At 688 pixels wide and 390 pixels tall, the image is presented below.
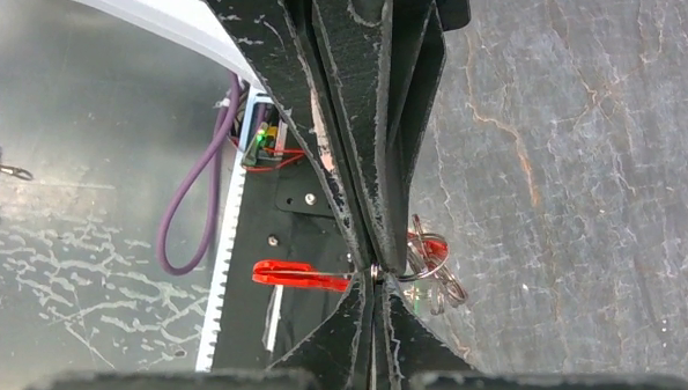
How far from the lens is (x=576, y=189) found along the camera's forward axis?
470 millimetres

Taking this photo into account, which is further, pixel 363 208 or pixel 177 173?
pixel 177 173

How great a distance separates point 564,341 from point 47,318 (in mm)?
479

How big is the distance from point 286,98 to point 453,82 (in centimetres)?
41.5

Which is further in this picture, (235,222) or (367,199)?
(235,222)

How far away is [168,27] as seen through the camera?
1.190 ft

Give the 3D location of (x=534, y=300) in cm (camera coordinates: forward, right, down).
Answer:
(44.6, 17.7, 9.7)

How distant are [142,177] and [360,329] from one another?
0.459 meters

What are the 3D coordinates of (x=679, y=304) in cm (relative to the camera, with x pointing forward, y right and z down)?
(43.2, 31.0, 10.1)

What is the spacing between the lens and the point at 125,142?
1.709ft

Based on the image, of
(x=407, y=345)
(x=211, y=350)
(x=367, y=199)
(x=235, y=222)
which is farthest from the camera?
(x=235, y=222)

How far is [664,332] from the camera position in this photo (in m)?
0.427

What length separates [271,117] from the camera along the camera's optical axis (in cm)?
51.5

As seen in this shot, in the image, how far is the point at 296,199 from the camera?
48.1 centimetres

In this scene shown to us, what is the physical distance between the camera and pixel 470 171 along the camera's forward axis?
1.588ft

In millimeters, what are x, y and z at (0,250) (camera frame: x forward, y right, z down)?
(500, -329, 54)

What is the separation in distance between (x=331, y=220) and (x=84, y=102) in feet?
0.933

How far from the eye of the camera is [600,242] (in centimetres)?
45.4

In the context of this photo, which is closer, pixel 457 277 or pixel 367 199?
pixel 367 199

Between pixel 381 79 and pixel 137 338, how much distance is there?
431mm

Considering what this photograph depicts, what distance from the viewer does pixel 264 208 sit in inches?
19.17

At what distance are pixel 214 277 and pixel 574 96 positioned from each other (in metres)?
0.396

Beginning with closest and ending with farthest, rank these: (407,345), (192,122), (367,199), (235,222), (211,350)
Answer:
1. (407,345)
2. (367,199)
3. (211,350)
4. (235,222)
5. (192,122)
